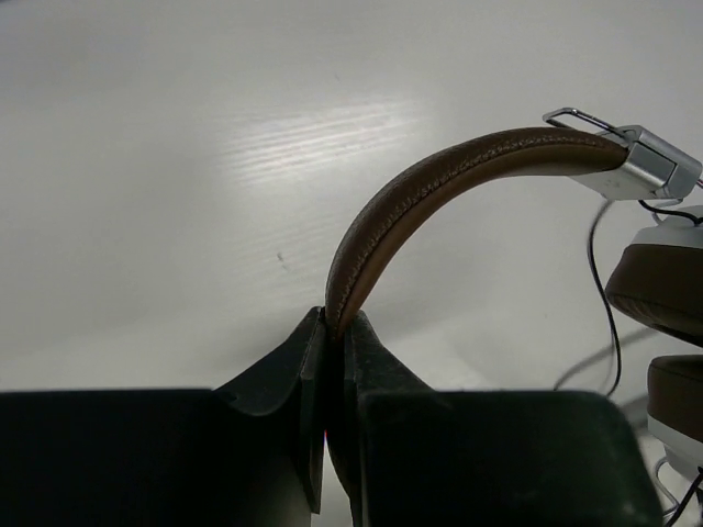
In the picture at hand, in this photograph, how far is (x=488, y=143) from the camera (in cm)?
12.2

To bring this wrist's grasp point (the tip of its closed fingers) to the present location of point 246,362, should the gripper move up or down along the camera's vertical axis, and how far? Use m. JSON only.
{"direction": "down", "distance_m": 0.044}

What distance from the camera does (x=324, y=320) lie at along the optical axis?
0.417 ft

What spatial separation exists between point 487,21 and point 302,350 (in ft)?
1.122

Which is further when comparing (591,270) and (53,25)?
(591,270)

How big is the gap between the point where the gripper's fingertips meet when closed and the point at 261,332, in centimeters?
14.4

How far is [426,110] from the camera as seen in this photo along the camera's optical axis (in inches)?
12.61

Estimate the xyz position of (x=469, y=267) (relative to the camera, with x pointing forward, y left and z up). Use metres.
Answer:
(0.324, -0.087, 0.002)

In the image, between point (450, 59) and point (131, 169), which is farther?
point (450, 59)

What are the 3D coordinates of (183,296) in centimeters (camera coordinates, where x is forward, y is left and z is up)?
(26.9, 10.7, -1.7)

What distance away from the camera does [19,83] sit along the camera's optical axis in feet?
0.816

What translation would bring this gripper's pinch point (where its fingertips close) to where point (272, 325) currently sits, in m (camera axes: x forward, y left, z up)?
(0.133, 0.048, -0.020)

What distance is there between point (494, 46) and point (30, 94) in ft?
1.063

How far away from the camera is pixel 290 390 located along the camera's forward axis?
0.249ft

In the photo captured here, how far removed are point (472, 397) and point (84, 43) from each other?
0.321 m

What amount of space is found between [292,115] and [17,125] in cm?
16.2

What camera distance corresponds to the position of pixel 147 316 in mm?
262

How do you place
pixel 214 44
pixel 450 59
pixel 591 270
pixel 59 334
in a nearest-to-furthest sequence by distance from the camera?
pixel 59 334, pixel 214 44, pixel 450 59, pixel 591 270

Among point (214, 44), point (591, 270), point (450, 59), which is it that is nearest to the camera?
point (214, 44)

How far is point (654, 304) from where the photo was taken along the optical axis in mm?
151

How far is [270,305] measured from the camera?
0.283 metres

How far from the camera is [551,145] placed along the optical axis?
124 millimetres

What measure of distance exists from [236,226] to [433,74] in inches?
7.35

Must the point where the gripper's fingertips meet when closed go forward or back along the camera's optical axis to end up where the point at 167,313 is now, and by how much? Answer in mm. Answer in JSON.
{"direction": "forward", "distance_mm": 116}

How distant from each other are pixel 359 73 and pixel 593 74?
21.1cm

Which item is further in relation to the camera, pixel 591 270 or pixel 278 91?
pixel 591 270

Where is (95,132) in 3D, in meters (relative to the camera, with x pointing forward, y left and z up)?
(0.258, 0.158, 0.084)
